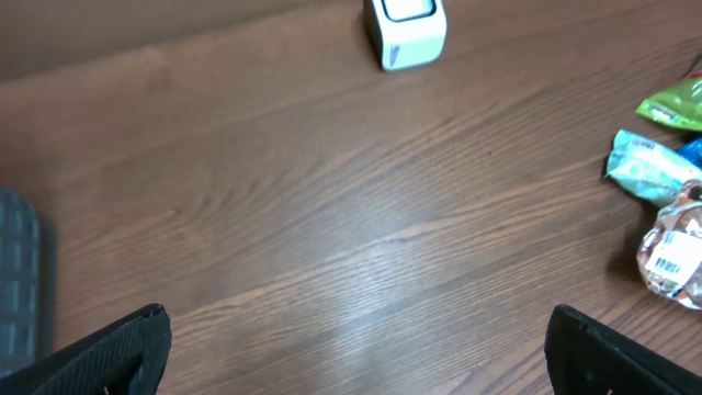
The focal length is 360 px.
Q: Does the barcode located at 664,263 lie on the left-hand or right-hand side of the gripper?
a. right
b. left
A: a. right
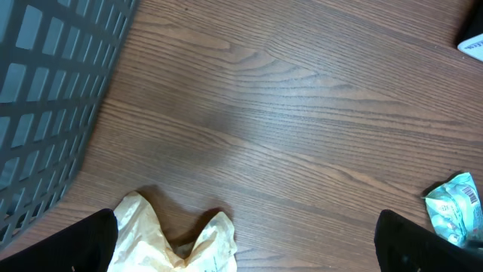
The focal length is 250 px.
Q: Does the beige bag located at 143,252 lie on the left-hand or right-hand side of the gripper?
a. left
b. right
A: a. left
